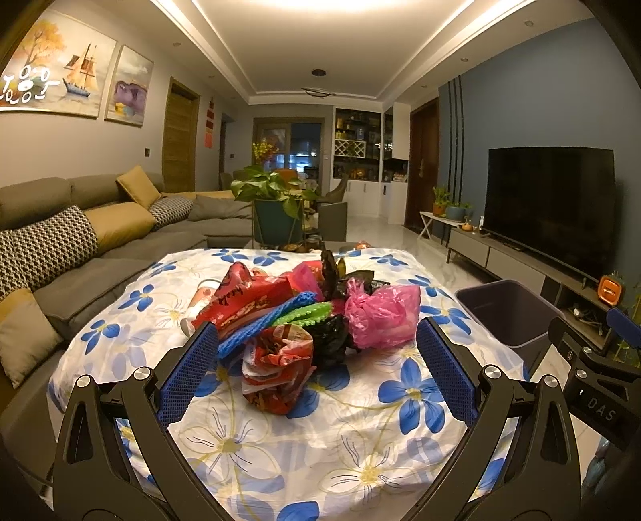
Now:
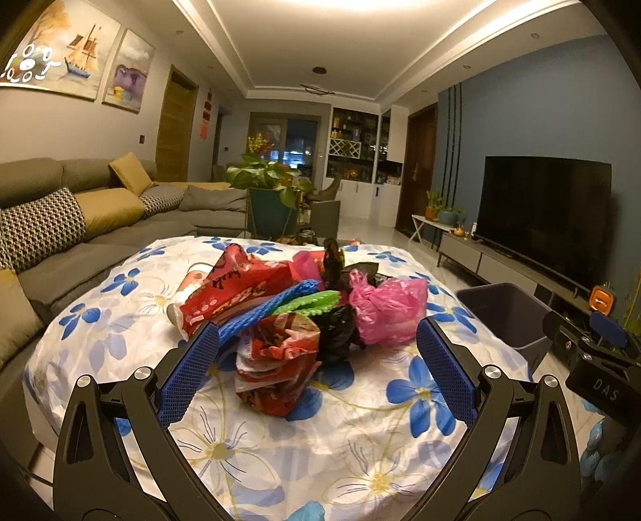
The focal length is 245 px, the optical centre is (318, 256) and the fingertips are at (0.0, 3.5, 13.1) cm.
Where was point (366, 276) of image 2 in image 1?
[363, 283]
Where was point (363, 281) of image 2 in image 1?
[360, 289]
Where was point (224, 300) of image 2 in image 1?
[230, 314]
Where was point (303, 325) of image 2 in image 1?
[298, 335]
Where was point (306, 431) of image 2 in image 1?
[304, 427]
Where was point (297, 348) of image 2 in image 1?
[291, 355]
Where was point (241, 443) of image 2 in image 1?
[248, 438]
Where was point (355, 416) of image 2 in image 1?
[348, 414]
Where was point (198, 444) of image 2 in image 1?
[211, 440]
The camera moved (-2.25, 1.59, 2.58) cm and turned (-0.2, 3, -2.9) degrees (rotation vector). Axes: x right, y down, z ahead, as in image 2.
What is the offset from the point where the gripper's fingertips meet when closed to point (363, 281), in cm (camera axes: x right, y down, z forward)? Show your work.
In image 1: (360, 289)
Lens distortion: small
Without the rotation = (360, 289) rotated by (0.2, -3, 2.9) degrees = (345, 290)
Disparity in x = 345 - 363 = -18 px
Pixels from centre = 345 - 318 = 27 px
Depth = (focal length * move right - pixels from centre * move ahead) / disparity = (245 * (-2.25) - 27 * 2.58) / (-18) = (-551.25 - 69.66) / (-18) = -620.91 / (-18) = 34.5 cm
Right of the camera ≈ 6.5 cm
Down from the camera ≈ 3.6 cm
From the fingertips = (right, down, depth) - fingertips = (6.5, 3.6, 34.5) - (0.0, 3.5, 13.1) = (6.5, 0.1, 21.4) cm
Would the fingertips close on that exact spot? no
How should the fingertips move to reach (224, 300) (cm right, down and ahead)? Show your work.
In image 1: (230, 314)
Lens distortion: small
Without the rotation = (230, 314) rotated by (0.2, -3, 2.9) degrees = (212, 309)
Disparity in x = 212 - 224 = -12 px
Pixels from centre = 212 - 318 = -106 px
Depth = (focal length * move right - pixels from centre * move ahead) / disparity = (245 * (-2.25) - (-106) * 2.58) / (-12) = (-551.25 - (-273.48)) / (-12) = -277.77 / (-12) = 23.1 cm
Right of the camera ≈ -9.4 cm
Down from the camera ≈ 4.5 cm
From the fingertips = (right, down, depth) - fingertips = (-9.4, 4.5, 23.1) - (0.0, 3.5, 13.1) = (-9.4, 1.0, 10.0) cm
Would the fingertips close on that exact spot? no
